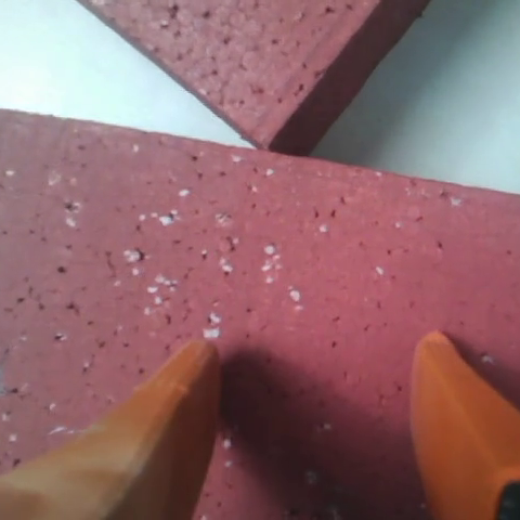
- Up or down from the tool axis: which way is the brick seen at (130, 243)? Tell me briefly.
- Shift up.
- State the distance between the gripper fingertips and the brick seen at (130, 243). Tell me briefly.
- Distance is 5.5 cm.
